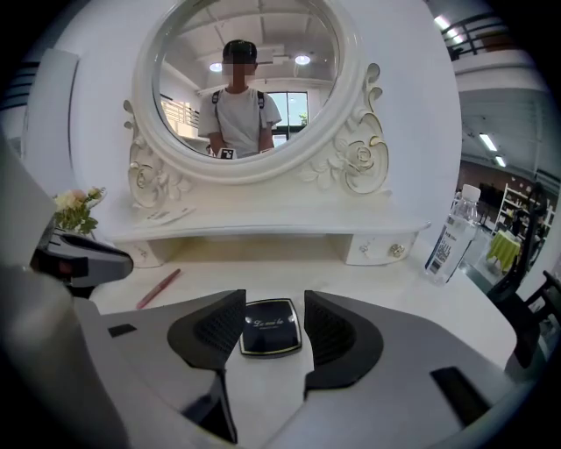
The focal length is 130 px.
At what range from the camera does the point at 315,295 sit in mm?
86

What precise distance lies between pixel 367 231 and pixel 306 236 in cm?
16.0

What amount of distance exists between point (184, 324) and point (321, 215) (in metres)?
0.214

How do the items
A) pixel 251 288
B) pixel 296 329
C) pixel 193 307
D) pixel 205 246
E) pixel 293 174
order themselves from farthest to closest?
1. pixel 205 246
2. pixel 293 174
3. pixel 251 288
4. pixel 296 329
5. pixel 193 307

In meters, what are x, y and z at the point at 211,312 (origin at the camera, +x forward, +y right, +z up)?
(0.061, -0.037, -0.048)

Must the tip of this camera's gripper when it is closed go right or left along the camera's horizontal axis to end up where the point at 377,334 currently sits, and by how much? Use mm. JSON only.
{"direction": "right", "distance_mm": 47}

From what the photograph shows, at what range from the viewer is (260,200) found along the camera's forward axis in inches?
11.07

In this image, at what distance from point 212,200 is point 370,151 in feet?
1.165

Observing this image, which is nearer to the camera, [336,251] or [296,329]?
[296,329]

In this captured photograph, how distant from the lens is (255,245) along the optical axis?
0.298m

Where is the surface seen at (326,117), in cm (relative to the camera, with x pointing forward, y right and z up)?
(19.9, 8.9, 20.2)

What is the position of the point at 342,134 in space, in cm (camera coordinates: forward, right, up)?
(22.0, 12.7, 18.2)

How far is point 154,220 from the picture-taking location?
0.713ft

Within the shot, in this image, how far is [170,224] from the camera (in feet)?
0.679

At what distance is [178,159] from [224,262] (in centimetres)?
23.8

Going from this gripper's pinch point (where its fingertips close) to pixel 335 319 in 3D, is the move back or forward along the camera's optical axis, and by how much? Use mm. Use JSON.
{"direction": "back", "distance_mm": 48}

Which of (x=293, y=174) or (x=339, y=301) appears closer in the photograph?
(x=339, y=301)

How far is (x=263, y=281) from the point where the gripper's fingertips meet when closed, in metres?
0.110

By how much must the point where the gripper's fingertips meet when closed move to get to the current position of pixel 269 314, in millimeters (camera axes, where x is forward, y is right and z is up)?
(31, -4, -50)

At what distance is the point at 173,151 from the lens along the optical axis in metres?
0.215

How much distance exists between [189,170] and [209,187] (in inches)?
2.21

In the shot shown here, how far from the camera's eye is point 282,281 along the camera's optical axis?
0.671ft

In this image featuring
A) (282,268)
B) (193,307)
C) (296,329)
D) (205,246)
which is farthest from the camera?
(205,246)

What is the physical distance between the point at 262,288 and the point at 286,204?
0.560 feet

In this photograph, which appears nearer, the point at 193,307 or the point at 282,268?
the point at 193,307

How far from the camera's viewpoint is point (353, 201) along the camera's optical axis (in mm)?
277

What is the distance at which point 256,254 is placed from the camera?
10.65 inches
